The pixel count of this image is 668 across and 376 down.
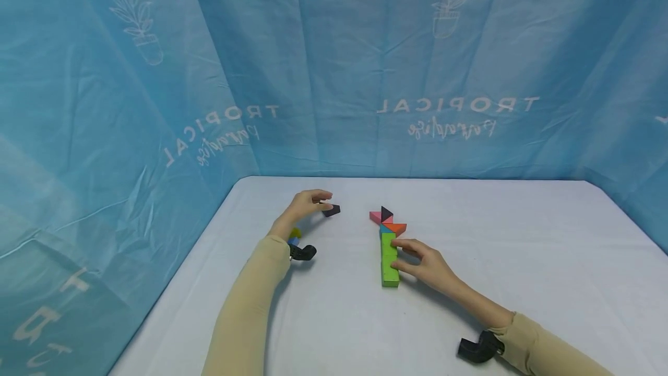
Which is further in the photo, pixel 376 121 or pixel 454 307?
pixel 376 121

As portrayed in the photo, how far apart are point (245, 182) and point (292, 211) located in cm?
31.1

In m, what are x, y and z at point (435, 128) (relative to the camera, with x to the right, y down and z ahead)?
(0.254, -0.173, 0.674)

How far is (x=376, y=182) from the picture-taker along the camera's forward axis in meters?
0.786

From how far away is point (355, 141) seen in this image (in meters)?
0.710

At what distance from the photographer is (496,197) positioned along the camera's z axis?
675 mm

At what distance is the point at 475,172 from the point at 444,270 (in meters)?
0.432

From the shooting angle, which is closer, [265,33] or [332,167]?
[265,33]

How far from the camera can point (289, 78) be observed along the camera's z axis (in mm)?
602

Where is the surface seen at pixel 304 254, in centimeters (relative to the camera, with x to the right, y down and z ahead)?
(-7.0, 14.8, 49.6)

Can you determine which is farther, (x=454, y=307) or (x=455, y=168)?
(x=455, y=168)

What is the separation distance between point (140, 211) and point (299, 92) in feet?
1.425

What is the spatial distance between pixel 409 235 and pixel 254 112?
51.2cm

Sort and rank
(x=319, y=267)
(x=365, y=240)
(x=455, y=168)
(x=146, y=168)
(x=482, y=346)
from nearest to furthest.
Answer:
(x=482, y=346) < (x=146, y=168) < (x=319, y=267) < (x=365, y=240) < (x=455, y=168)

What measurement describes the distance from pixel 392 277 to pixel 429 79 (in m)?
0.505

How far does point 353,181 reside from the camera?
0.773 metres

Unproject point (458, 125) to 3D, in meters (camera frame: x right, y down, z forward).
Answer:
(0.309, -0.178, 0.660)

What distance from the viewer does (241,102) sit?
0.633m

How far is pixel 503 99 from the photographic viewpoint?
59.6 centimetres

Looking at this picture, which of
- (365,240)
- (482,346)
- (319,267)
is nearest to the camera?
(482,346)

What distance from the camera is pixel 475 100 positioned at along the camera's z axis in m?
0.611

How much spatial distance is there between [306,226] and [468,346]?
399 mm

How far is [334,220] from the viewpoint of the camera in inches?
24.91
